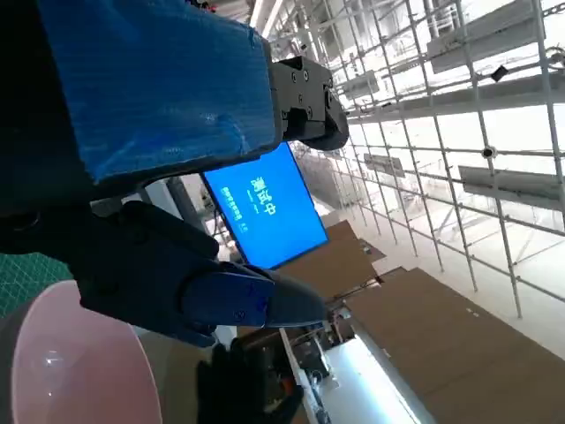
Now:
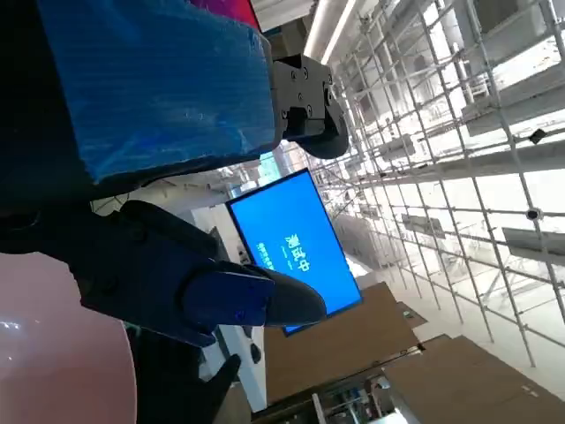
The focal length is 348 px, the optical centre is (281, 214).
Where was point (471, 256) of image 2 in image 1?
[428, 194]
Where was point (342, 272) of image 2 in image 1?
[310, 215]
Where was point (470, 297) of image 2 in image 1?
[425, 232]
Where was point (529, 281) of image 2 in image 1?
[478, 215]
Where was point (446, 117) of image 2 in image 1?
[410, 53]
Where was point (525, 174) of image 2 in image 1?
[484, 113]
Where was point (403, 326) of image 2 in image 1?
[363, 261]
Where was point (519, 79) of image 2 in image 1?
[485, 13]
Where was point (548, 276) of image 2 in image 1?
[496, 211]
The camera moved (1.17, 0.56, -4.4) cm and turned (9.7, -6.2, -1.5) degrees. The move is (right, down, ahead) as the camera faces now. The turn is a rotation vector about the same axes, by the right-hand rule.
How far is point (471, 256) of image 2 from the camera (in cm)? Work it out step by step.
In image 1: (428, 194)
Lens distortion: small
Corrected for the turn = (428, 194) rotated by (-9.7, 6.2, 1.5) degrees = (475, 258)
Disparity in x = 475 - 471 = 4 px, too small to triangulate
Depth by eye: about 407.0 cm
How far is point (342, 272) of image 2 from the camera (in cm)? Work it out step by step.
In image 1: (310, 215)
Lens distortion: small
Corrected for the turn = (310, 215) rotated by (-9.7, 6.2, 1.5) degrees = (348, 276)
Disparity in x = 348 - 342 = 6 px, too small to triangulate
Depth by eye: about 145.0 cm
